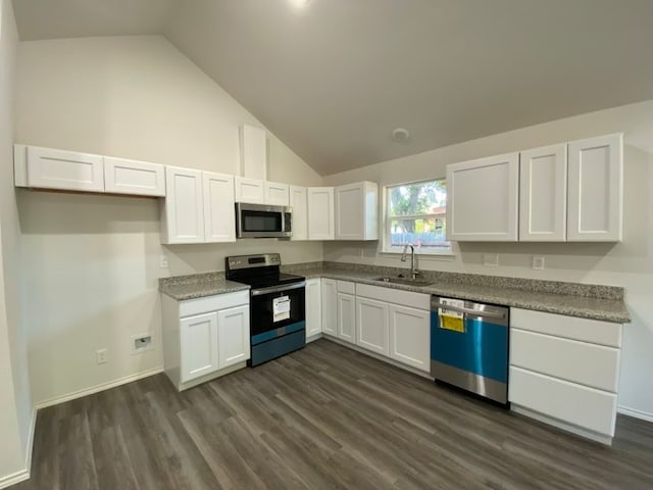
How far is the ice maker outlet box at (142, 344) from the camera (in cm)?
284.6
